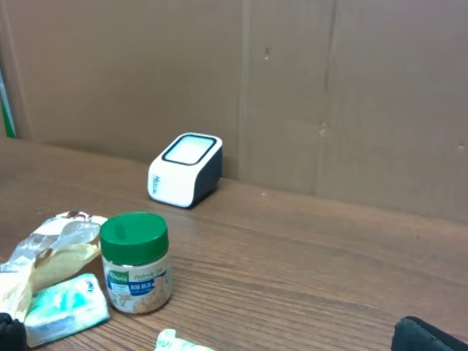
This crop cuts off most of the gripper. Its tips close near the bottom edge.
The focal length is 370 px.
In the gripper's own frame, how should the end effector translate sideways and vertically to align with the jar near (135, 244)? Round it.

Left: 7 cm and down: 11 cm.

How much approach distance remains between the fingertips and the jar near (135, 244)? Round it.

22 cm.

